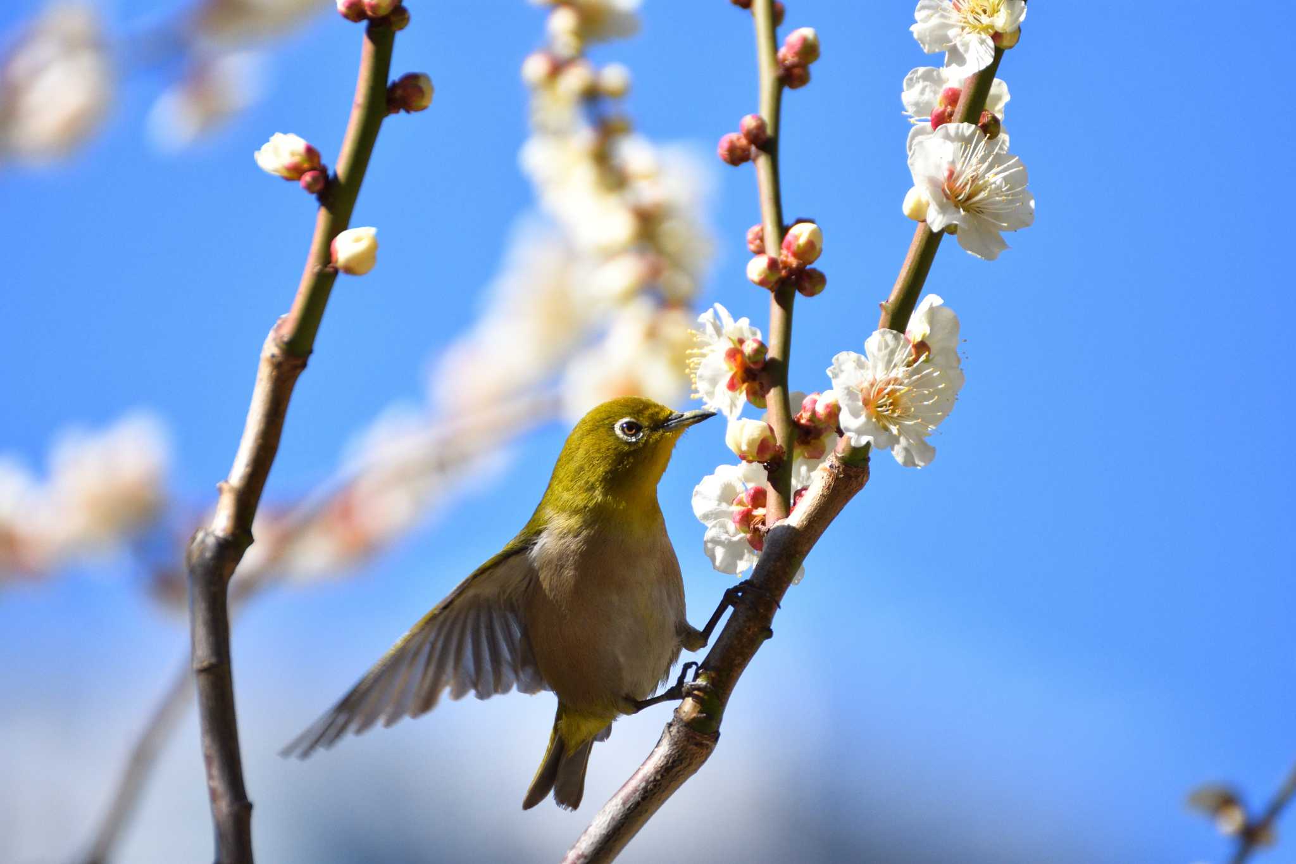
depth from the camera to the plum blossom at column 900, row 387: 13 in
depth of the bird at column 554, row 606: 18 in
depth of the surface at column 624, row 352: 19 in
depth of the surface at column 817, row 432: 13 in
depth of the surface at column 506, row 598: 18 in
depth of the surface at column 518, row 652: 18 in
